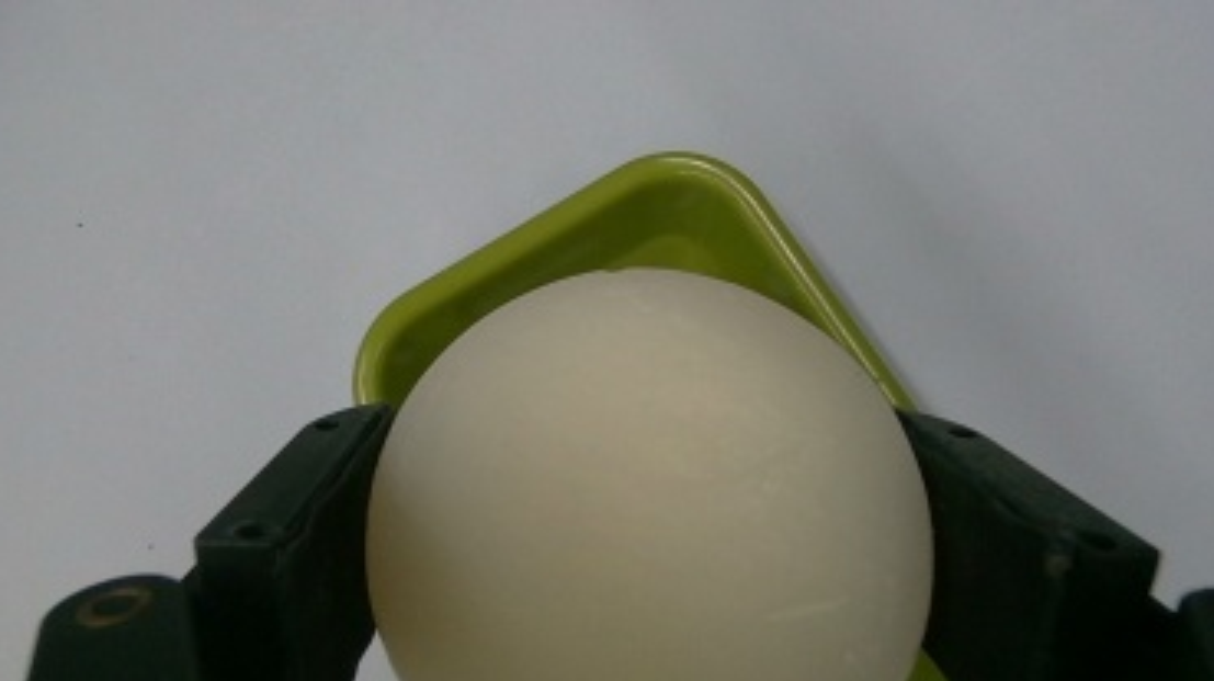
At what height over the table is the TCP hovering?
5.3 cm
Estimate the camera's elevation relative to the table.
16.5 cm
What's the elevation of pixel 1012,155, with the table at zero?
0.0 cm
